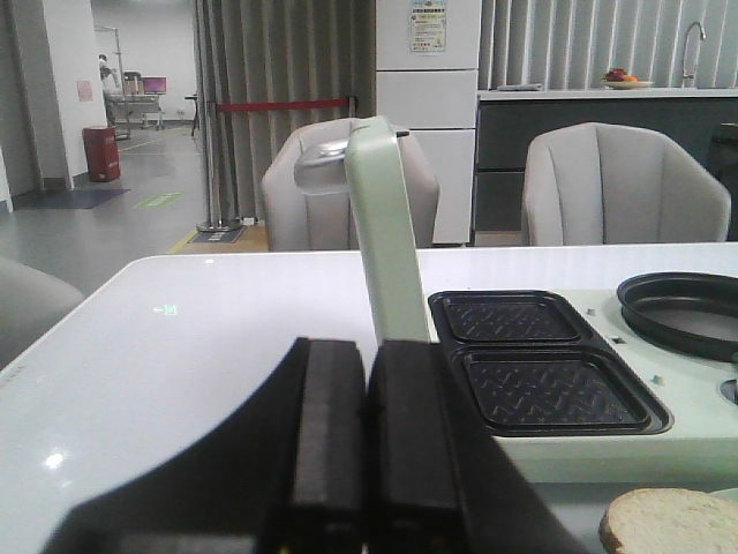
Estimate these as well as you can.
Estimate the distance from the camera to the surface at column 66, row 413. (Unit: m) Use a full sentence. Along the camera's viewing axis, the surface at column 66, row 413 is 0.497 m out.
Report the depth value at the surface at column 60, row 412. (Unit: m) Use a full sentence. Along the camera's viewing axis, the surface at column 60, row 412 is 0.499 m out.
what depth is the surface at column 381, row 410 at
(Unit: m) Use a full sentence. The camera sees the surface at column 381, row 410 at a depth of 0.089 m.
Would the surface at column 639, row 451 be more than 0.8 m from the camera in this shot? no
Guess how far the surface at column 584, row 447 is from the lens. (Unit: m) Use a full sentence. From where the picture was taken, the surface at column 584, row 447 is about 0.355 m away.
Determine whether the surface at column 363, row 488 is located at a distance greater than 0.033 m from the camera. yes
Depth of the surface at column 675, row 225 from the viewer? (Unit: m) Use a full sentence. The distance between the lens and the surface at column 675, row 225 is 1.376 m.
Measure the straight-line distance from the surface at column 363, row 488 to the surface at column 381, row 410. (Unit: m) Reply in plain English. Straight-line distance, the surface at column 363, row 488 to the surface at column 381, row 410: 0.016 m.
